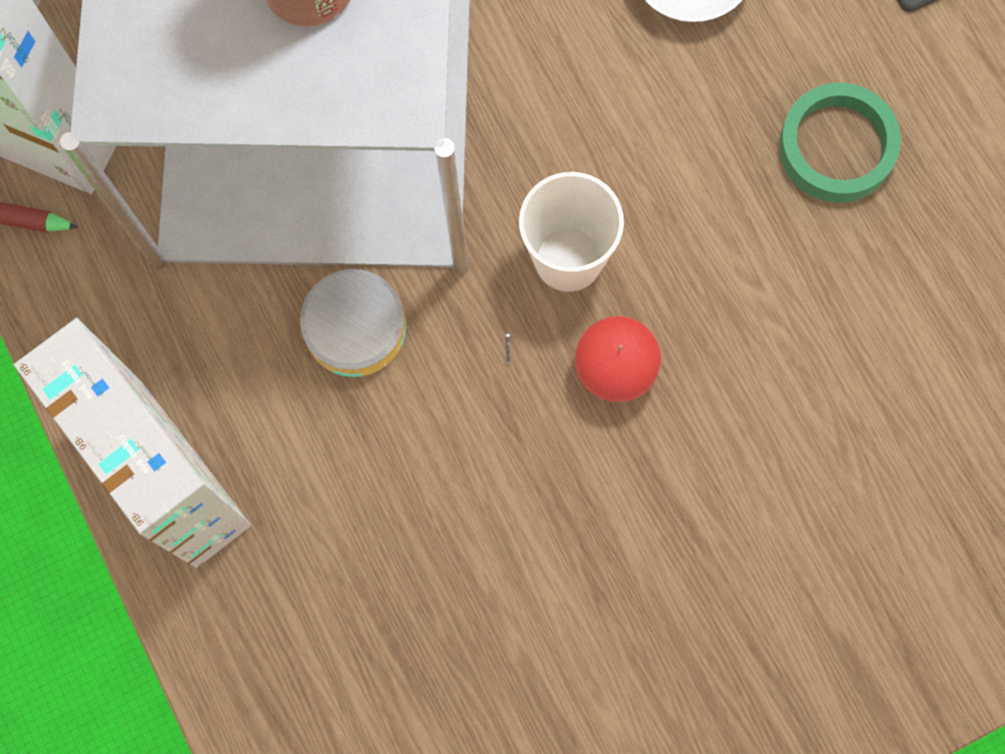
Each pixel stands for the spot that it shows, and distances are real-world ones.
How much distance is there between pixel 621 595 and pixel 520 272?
28.3 cm

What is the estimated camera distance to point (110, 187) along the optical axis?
1226 millimetres

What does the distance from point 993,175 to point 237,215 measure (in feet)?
2.114

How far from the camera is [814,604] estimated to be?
52.64 inches

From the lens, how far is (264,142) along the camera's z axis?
1137mm

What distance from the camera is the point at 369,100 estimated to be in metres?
1.143

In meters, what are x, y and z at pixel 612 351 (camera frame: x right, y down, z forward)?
(0.087, -0.020, 1.322)

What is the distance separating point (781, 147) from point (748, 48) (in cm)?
10.1

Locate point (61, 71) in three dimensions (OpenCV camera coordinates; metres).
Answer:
(-0.337, -0.234, 1.274)

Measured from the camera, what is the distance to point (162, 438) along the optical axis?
3.834 ft

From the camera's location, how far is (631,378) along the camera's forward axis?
1.324m

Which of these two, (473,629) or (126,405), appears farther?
(473,629)

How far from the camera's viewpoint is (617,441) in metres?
1.370

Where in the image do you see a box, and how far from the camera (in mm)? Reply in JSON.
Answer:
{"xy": [131, 445], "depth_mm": 1168}

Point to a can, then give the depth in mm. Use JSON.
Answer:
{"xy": [353, 322], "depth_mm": 1361}

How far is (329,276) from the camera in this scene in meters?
1.373

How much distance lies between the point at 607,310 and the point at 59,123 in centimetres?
46.7

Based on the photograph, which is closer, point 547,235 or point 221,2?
point 221,2

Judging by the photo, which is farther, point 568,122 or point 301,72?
point 568,122
